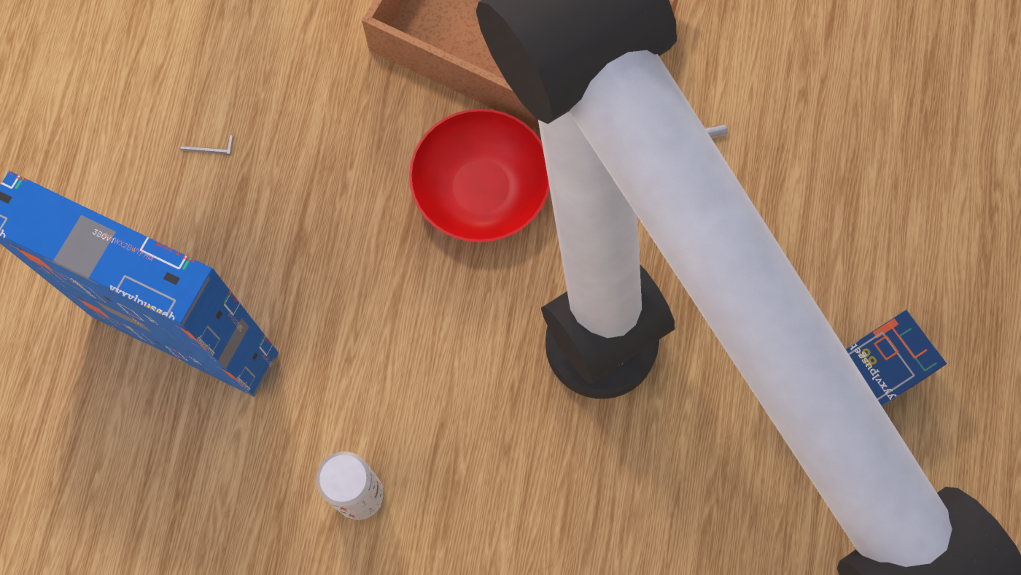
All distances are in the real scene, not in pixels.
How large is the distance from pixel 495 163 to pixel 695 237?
2.073 feet

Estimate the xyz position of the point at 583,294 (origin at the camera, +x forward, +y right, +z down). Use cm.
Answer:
(119.0, 6.6, 0.6)

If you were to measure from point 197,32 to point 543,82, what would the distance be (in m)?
0.818

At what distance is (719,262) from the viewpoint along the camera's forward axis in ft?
2.873

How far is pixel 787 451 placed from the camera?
139.1 centimetres

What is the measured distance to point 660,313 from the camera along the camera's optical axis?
128.0 centimetres

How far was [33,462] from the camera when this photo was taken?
139.2 centimetres

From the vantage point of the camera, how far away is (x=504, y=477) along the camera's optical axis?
1.385m

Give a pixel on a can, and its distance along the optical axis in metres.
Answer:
(350, 485), 1.250 metres

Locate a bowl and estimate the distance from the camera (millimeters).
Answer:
[479, 175], 1475 millimeters

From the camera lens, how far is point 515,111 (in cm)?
147.6

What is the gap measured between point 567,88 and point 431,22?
72.4 cm

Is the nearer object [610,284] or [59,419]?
[610,284]

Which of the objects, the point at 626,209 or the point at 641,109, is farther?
the point at 626,209

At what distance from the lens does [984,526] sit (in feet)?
3.044

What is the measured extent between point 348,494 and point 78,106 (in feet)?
1.946

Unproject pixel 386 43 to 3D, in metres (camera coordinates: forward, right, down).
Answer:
(1.477, -0.140, -0.277)

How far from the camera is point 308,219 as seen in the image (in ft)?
4.810

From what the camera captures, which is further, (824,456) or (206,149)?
(206,149)
